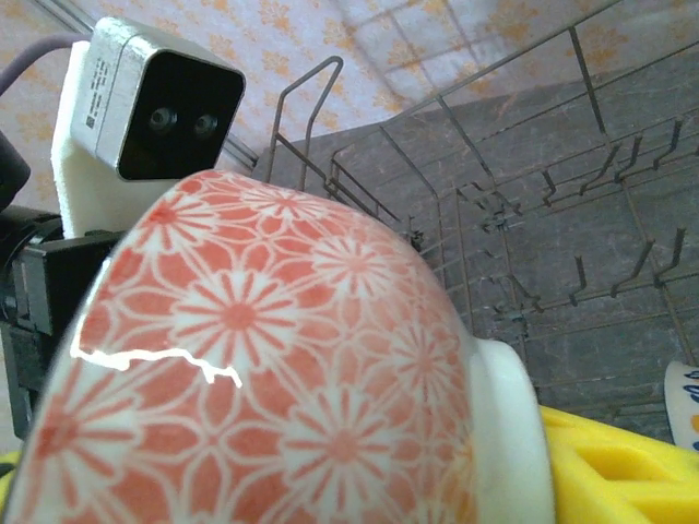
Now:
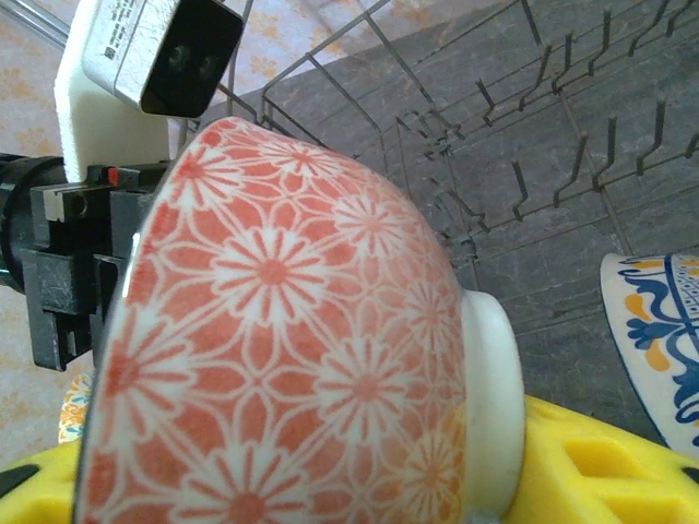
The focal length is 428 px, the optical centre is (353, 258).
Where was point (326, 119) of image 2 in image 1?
[381, 175]
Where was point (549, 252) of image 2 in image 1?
[602, 339]
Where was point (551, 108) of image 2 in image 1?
[612, 195]
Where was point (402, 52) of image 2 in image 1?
[461, 120]
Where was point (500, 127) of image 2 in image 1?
[559, 208]
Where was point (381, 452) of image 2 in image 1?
out of view
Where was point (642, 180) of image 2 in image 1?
out of view
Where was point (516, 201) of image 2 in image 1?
[572, 286]
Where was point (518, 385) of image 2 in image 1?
moved
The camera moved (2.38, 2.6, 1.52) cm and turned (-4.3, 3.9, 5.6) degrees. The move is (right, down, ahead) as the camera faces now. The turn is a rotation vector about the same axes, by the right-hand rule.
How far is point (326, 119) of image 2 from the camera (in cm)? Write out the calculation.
Same point in image 1: (381, 175)
Lens distortion: small
Corrected for the turn = (381, 175) rotated by (4.3, -3.9, -5.6) degrees = (342, 140)
Shift in y = 140 − 119 = 21 px
Pixels from centre = 140 − 258 = -118 px
Depth = (focal length × move down − pixels from centre × move ahead) / shift = (428 × 2.6 − (-118) × 1.52) / 21 = (1112.8 − (-179.36)) / 21 = 1292.16 / 21 = 61.5 cm
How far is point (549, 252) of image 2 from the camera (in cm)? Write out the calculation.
Same point in image 1: (602, 339)
Lens distortion: small
Corrected for the turn = (602, 339) rotated by (4.3, -3.9, -5.6) degrees = (567, 282)
Shift in y = 282 − 252 = 30 px
Pixels from centre = 282 − 258 = 24 px
Depth = (focal length × move down − pixels from centre × move ahead) / shift = (428 × 2.6 − 24 × 1.52) / 30 = (1112.8 − 36.48) / 30 = 1076.32 / 30 = 35.9 cm
